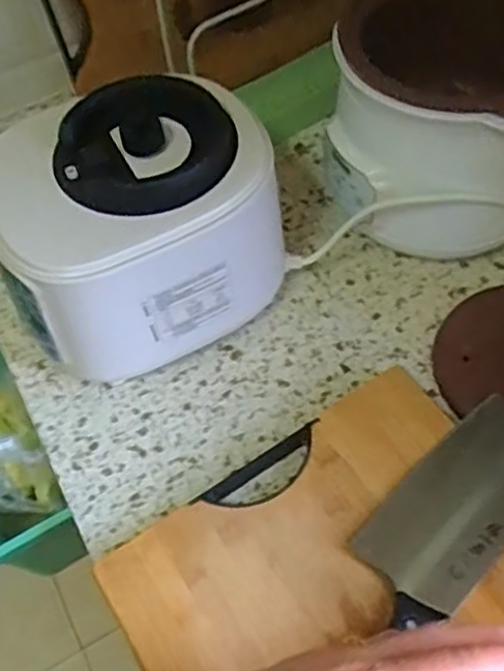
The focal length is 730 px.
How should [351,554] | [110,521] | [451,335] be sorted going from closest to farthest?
[351,554] → [110,521] → [451,335]

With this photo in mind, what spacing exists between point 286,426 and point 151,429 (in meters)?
0.115

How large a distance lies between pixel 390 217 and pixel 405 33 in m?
0.155

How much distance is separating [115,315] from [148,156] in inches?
5.14

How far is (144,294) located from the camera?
1.835ft

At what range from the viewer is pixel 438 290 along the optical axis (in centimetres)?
68.0

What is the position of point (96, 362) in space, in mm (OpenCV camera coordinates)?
(-130, 22, 614)

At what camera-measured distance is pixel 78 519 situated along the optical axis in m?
0.590

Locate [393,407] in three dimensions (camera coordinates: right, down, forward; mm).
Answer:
(116, 59, 595)

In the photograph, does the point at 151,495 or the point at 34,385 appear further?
the point at 34,385

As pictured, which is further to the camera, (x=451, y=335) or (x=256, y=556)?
(x=451, y=335)

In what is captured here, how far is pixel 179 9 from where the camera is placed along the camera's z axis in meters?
0.758

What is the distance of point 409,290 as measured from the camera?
2.248ft

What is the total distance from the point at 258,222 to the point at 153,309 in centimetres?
10.8

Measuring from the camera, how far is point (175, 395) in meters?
0.642

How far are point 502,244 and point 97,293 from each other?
1.283ft

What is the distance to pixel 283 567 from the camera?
527 millimetres

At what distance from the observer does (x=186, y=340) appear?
0.629m

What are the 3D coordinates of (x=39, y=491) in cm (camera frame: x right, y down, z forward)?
(-18.4, 13.6, 64.2)

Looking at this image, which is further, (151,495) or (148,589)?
(151,495)

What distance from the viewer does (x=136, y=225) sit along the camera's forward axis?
531 mm

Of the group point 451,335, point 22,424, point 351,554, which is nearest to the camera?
point 351,554

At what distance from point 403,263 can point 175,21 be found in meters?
0.351
